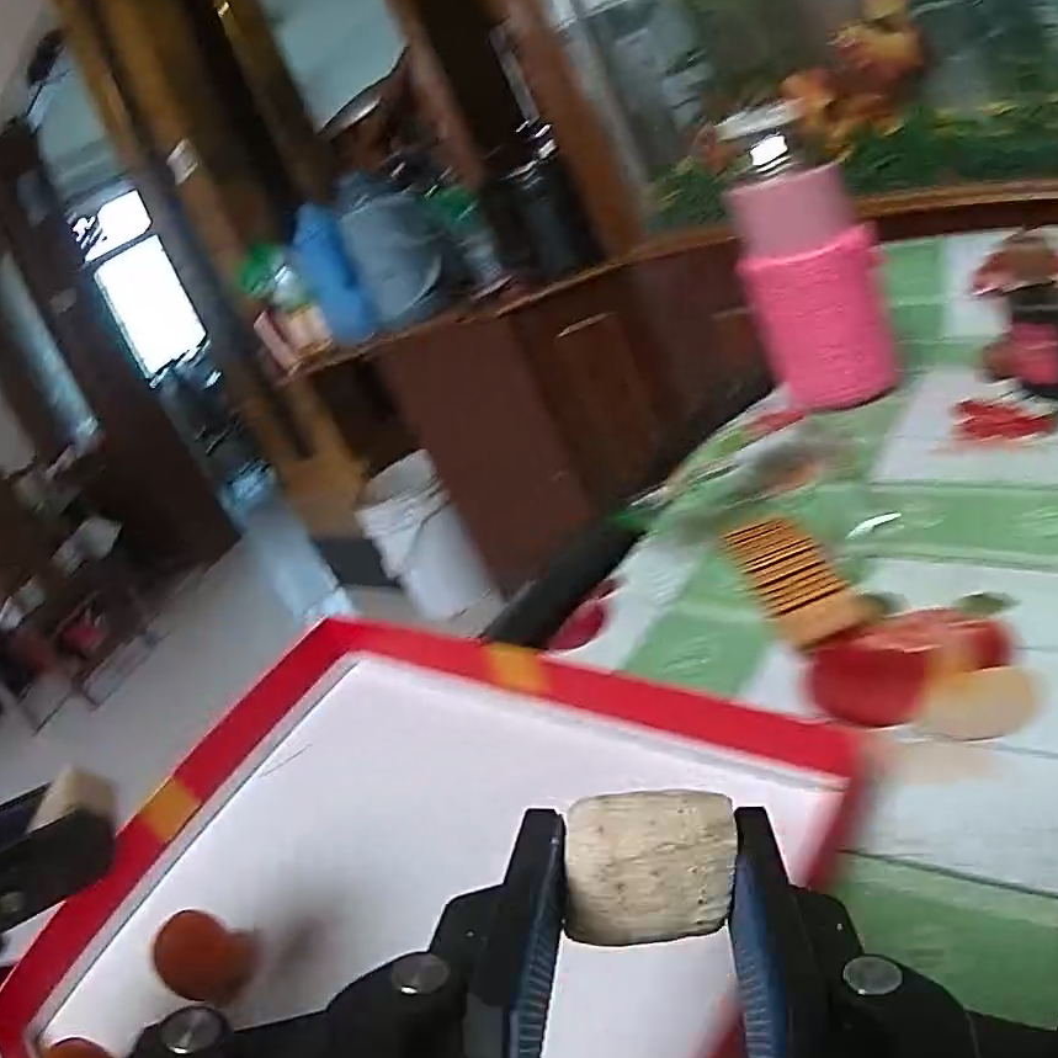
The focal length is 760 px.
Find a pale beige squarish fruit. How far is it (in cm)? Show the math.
Location: (650, 861)
Edges: (650, 791), (650, 941)
Apparent size = 941 − 791 = 150 px
Real size ≈ 2.4 cm
Distance = focal length × real size / apparent size = 760 × 2.4 / 150 = 12.2 cm
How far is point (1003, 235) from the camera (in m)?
0.447
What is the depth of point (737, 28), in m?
0.950
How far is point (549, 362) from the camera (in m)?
1.373
